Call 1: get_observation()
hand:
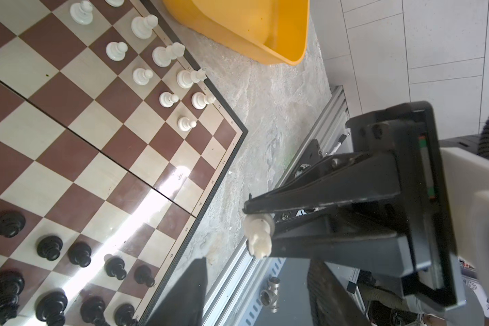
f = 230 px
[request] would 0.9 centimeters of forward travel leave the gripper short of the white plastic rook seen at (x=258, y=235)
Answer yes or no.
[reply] yes
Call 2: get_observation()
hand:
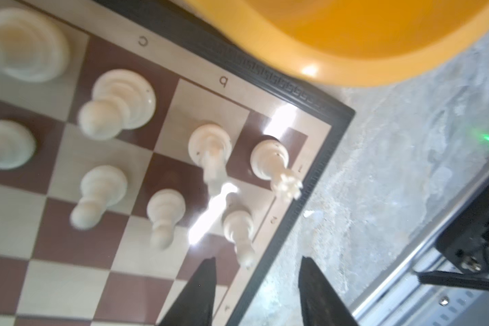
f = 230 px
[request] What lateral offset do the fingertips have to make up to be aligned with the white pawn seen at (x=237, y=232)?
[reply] 0.9 centimeters left
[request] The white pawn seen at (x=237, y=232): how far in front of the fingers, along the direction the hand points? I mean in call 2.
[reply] 1.9 centimeters
